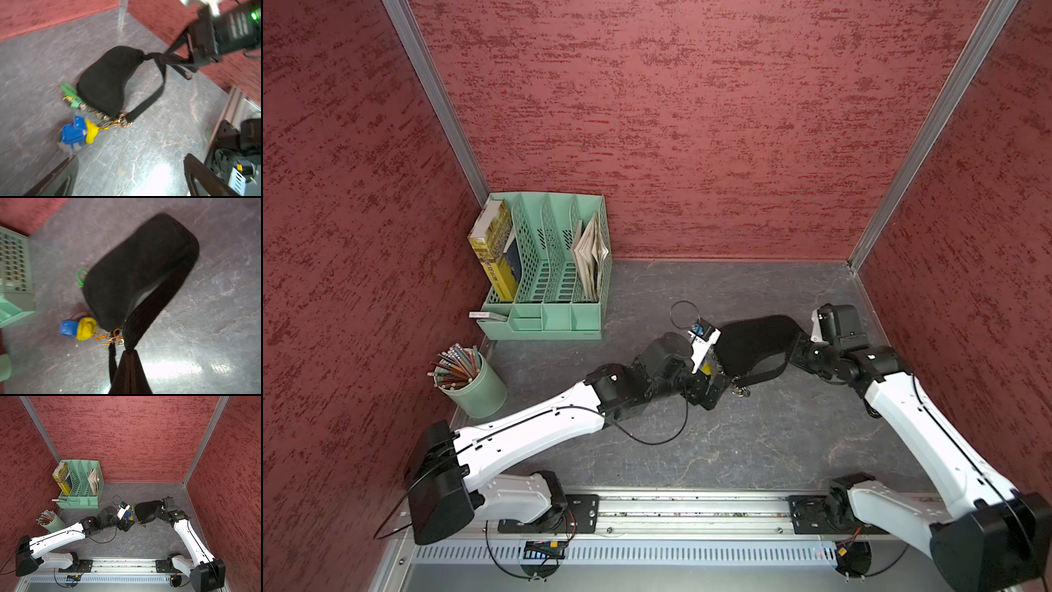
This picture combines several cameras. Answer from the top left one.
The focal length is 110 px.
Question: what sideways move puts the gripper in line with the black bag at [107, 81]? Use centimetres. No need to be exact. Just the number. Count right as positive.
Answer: -7

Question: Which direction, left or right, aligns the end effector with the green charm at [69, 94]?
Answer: left

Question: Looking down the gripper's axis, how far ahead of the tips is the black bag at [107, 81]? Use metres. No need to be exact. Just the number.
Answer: 0.26

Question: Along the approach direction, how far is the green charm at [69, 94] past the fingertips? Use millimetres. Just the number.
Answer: 220

